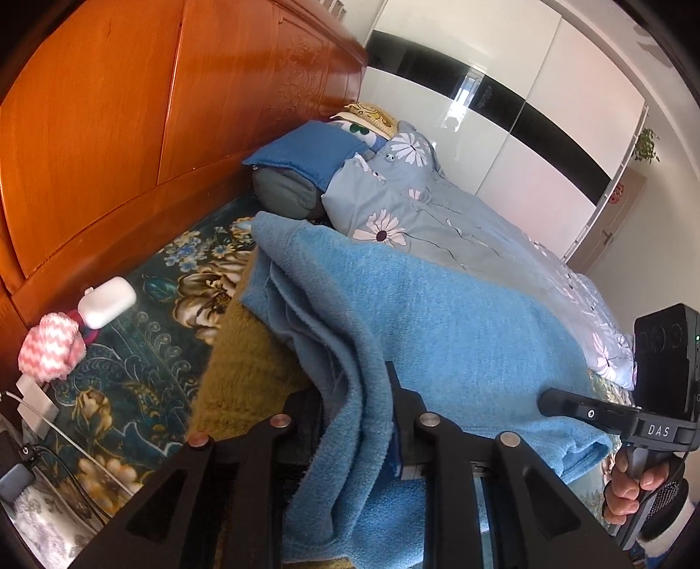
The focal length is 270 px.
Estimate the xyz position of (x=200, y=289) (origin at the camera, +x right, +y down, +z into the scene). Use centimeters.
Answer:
(-23.0, -1.9, 37.4)

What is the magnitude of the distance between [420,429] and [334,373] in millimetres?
38

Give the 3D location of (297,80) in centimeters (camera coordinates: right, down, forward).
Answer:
(-13.4, -58.4, 52.3)

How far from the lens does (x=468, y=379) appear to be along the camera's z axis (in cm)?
13.1

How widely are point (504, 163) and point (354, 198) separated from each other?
1.535 metres

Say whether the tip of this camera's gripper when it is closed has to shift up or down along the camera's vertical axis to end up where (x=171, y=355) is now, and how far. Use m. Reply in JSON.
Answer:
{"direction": "down", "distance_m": 0.033}

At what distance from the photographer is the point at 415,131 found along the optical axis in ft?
3.679

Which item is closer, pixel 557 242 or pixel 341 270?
pixel 341 270

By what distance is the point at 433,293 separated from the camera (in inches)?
6.17

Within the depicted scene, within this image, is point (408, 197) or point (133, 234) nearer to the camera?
point (133, 234)

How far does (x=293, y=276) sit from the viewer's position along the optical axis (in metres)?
0.112

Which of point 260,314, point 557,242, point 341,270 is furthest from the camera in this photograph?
point 557,242

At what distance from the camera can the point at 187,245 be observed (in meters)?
0.424

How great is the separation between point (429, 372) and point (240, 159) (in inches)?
23.89

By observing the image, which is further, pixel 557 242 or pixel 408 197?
pixel 557 242

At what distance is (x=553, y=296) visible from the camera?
0.757 m

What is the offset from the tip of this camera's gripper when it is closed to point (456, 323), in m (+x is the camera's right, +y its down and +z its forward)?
(0.064, -0.022, 0.018)

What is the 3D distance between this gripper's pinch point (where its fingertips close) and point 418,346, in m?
0.040

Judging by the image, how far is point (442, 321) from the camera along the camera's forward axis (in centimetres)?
14.8

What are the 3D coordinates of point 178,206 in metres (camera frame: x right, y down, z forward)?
(-0.313, -0.175, 0.403)

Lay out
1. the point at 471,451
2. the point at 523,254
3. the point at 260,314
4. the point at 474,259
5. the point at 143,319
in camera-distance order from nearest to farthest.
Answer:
the point at 471,451, the point at 260,314, the point at 143,319, the point at 474,259, the point at 523,254

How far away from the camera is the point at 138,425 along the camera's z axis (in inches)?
7.91

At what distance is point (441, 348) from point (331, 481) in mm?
96

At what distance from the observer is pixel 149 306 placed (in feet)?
1.025

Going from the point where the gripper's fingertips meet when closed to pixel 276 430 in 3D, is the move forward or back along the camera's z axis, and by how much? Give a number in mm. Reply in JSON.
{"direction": "back", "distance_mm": 58}

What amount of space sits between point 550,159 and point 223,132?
1983mm

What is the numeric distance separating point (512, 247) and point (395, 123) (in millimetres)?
707
